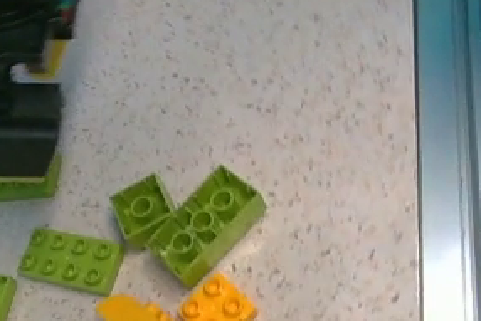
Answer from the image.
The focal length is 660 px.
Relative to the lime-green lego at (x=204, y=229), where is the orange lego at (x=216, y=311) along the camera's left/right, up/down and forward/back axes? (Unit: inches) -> 0.2 in to the right; 1.7 in down; 0.4 in back
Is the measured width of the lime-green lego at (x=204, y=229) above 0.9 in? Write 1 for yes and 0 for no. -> 1
